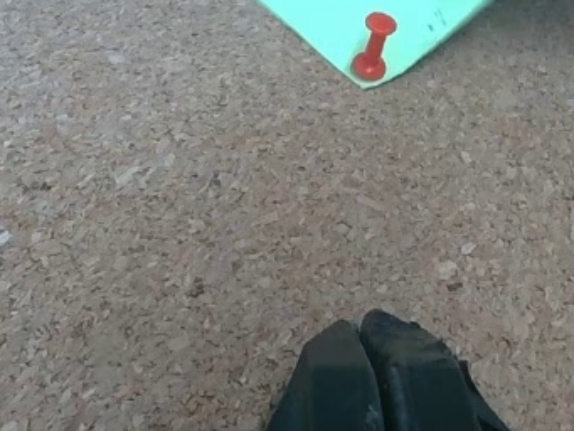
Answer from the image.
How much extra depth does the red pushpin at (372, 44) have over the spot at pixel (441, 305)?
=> 0.037 metres
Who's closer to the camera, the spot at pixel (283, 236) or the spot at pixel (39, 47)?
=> the spot at pixel (283, 236)
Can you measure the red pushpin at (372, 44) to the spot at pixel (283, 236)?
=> 0.053 metres
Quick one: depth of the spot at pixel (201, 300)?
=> 0.109 metres
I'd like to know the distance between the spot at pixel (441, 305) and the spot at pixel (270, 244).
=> 0.032 metres
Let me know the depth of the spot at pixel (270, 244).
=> 0.118 metres
